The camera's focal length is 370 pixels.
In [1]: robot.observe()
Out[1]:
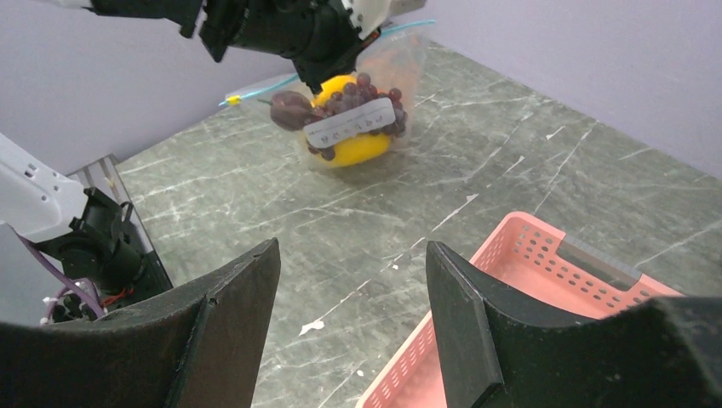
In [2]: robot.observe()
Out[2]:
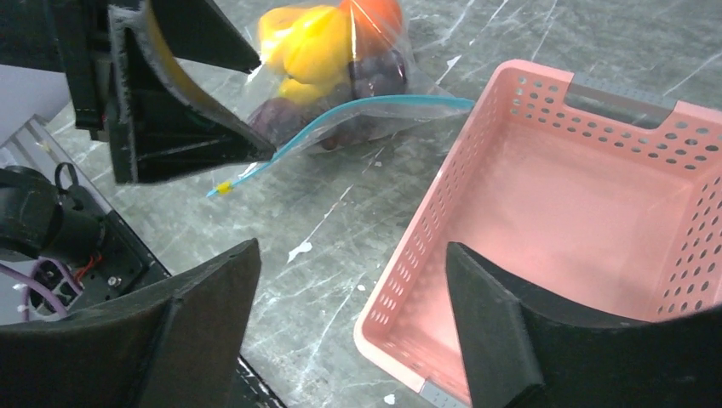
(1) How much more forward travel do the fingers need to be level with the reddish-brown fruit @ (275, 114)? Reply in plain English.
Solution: Something like 0.228 m.
